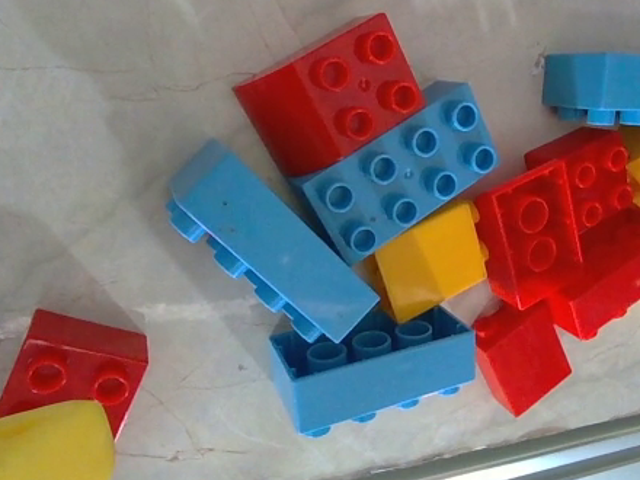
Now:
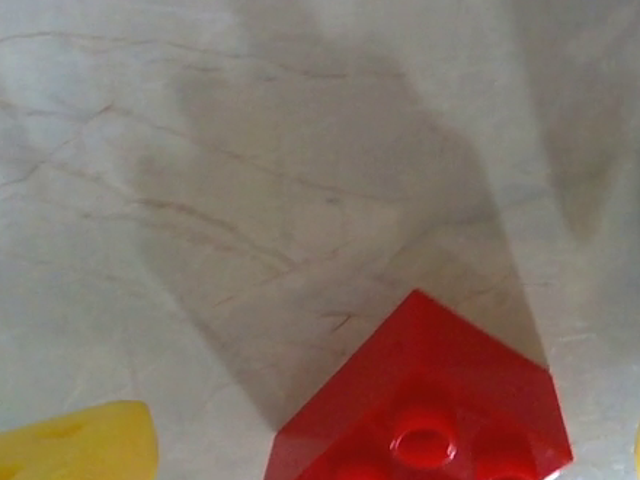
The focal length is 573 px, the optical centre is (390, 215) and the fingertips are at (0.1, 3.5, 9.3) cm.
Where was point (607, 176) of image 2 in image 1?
[118, 213]
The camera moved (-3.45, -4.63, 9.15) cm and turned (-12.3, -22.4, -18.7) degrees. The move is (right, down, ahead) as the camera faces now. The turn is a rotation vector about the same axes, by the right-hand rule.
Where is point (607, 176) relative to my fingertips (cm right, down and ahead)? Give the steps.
Same point in image 1: (118, 213)
Lens distortion: small
With the camera's turn undone = (118, 213) rotated by (12.3, 22.4, 18.7) degrees = (386, 47)
Shift in x = 386 - 607 = -221 px
Pixels from centre = 386 - 390 = -4 px
Depth = (focal length · move right - pixels from centre · move ahead) / shift = (573 · (-3.45) - (-4) · 9.15) / (-221) = (-1976.85 - (-36.6)) / (-221) = -1940.25 / (-221) = 8.8 cm
Right of the camera = (x - centre x) · depth / focal length = (607 - 390) · 8.8 / 573 = 3.3 cm
Down from the camera = (y - centre y) · depth / focal length = (176 - 215) · 8.8 / 573 = -0.6 cm
Offset = (right, down, depth) - fingertips = (3.3, -0.6, 8.8) - (0.1, 3.5, 9.3) = (3.2, -4.1, -0.5) cm
Is that point where the fingertips would close? no
